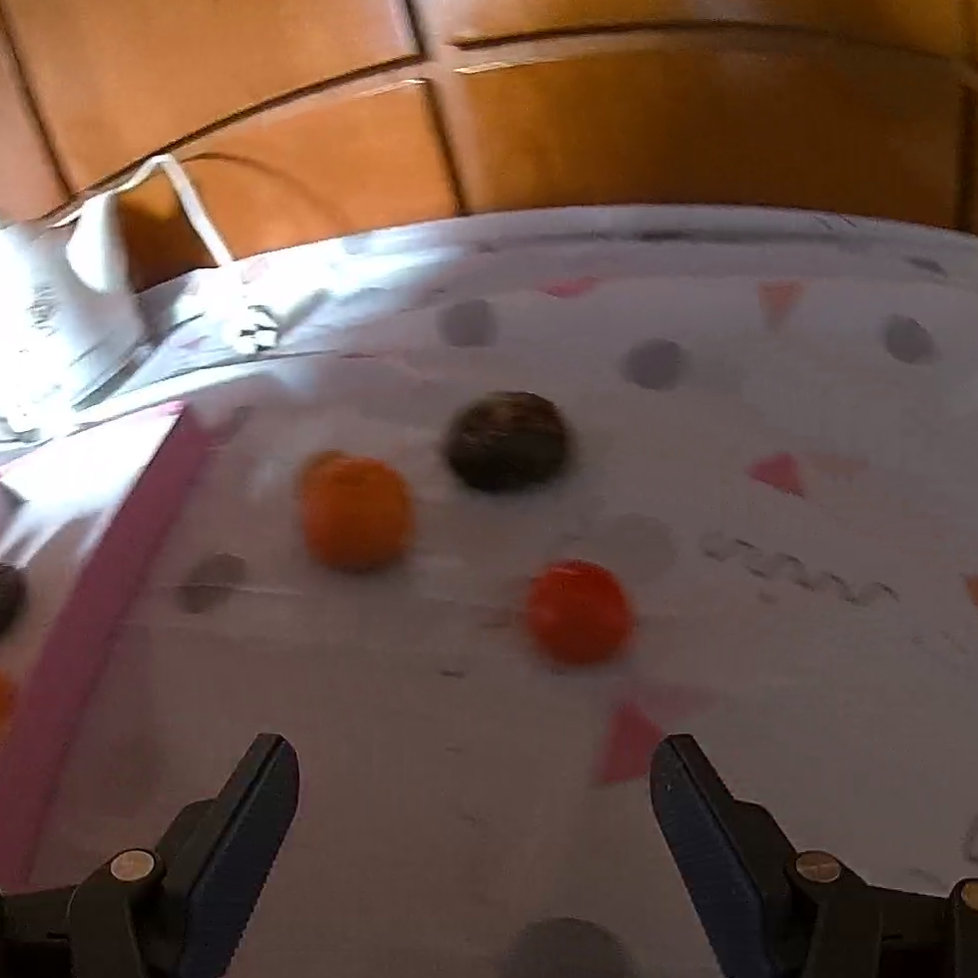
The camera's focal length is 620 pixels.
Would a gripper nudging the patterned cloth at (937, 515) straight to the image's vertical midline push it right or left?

left

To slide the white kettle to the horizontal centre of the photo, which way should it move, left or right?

right

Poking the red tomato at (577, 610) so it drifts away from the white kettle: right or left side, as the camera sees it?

left

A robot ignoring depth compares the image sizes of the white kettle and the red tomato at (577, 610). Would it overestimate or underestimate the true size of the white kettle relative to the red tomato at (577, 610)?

underestimate

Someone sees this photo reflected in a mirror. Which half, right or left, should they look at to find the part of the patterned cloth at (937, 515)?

left

